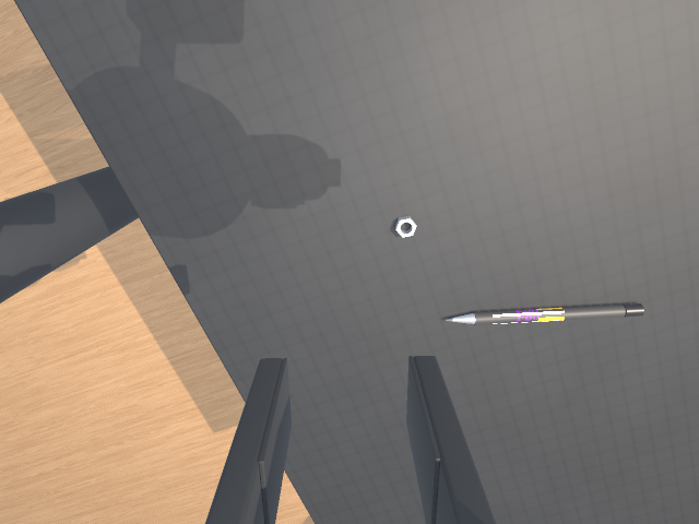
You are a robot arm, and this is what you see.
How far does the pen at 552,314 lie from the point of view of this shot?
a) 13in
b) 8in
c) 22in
a
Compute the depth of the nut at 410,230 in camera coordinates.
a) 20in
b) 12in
b
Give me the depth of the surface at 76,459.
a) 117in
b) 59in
b
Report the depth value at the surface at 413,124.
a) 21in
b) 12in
b
